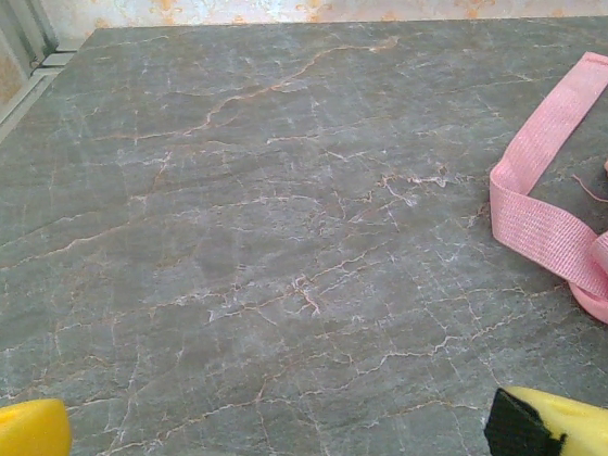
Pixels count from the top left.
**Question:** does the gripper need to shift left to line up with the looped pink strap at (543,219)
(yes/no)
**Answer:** No

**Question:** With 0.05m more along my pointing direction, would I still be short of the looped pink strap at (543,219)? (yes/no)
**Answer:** Yes

